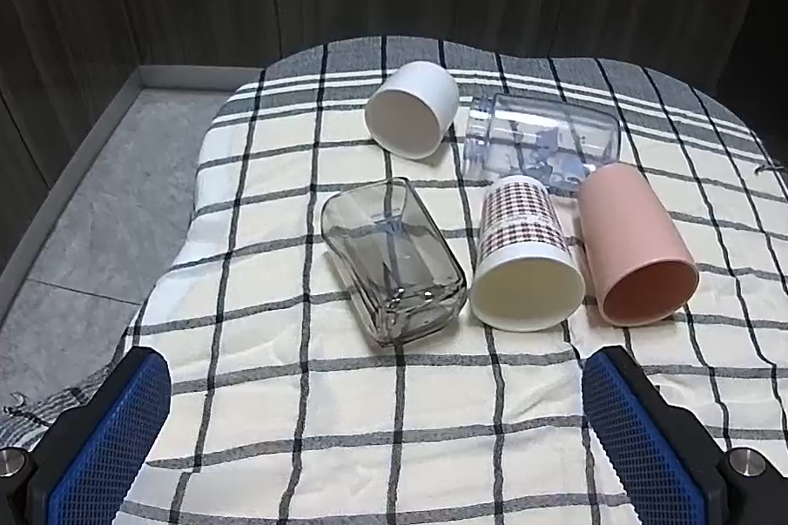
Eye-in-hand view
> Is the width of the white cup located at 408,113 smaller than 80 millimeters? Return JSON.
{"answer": true}
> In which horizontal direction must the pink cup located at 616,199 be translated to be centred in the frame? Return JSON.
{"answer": "left"}
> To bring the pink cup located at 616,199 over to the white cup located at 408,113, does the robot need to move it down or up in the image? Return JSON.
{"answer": "up"}
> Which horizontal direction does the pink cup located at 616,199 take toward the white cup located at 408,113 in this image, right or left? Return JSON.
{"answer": "left"}
